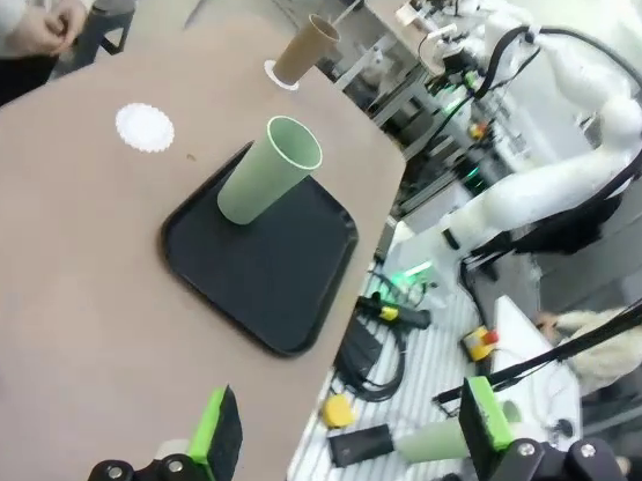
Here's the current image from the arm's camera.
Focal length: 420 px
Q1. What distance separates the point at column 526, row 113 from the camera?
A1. 234.0cm

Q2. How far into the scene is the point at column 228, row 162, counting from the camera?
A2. 65.0cm

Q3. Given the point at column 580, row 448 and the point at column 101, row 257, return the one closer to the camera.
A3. the point at column 580, row 448

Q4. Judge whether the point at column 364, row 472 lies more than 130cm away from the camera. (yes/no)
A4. no

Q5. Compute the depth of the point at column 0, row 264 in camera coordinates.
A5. 36.2cm

